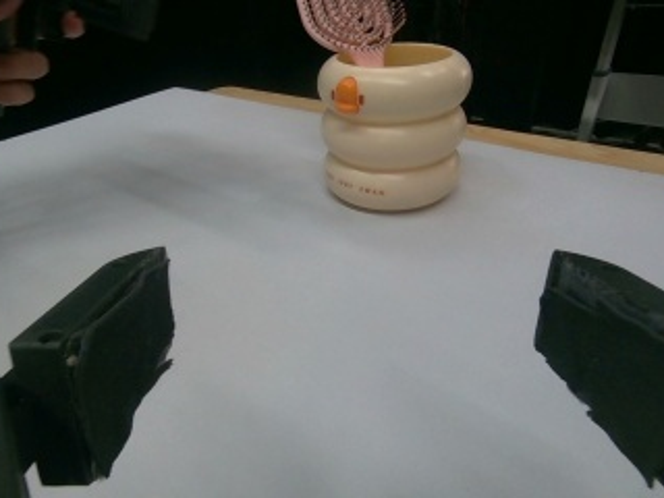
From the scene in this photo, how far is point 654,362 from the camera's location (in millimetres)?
67

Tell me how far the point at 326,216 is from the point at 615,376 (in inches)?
10.28

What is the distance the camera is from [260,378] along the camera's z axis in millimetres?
207

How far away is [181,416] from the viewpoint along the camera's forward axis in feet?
0.629

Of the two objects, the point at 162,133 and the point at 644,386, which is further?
the point at 162,133

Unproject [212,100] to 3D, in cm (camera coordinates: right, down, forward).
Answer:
(-15.8, -19.5, 58.5)

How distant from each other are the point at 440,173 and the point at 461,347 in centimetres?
13.9

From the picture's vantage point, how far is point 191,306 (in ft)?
0.824

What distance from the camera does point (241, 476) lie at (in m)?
0.170

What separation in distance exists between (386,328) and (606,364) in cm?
15.7

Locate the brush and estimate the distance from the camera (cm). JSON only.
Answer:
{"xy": [351, 28], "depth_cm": 30.6}

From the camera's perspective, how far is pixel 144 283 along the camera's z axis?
7.7cm

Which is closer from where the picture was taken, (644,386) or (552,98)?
(644,386)

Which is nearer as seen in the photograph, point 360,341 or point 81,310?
point 81,310

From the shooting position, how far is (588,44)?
5.566 feet

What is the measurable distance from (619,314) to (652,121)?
1.712m

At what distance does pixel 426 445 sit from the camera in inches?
7.03

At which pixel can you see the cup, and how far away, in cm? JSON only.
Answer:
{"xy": [393, 129], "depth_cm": 29.0}

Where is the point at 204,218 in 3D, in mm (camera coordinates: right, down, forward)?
(-96, -22, 332)
